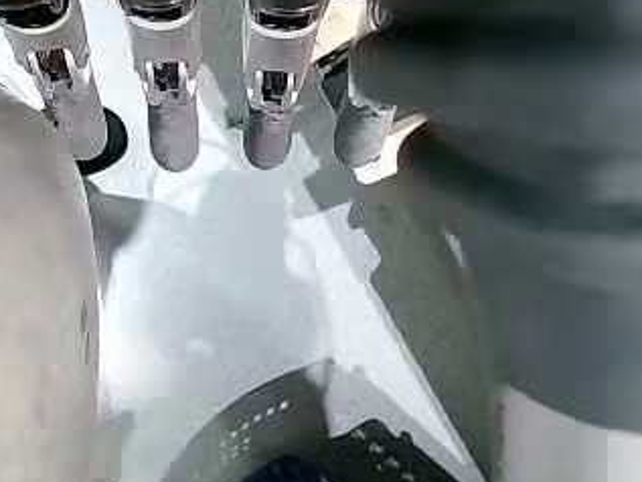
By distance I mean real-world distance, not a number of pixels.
| distance the spot at (501, 199) to the spot at (163, 357) | 572 millimeters. |
| the spot at (203, 296) → the spot at (393, 450) length | 269 millimeters. |
| d(the spot at (505, 369), the spot at (59, 79)) | 116 millimeters. |
| the spot at (59, 79) depth estimate | 145 millimeters. |
| the spot at (393, 450) depth estimate | 680 millimeters. |
| the spot at (203, 296) z distance from camera | 601 millimeters. |
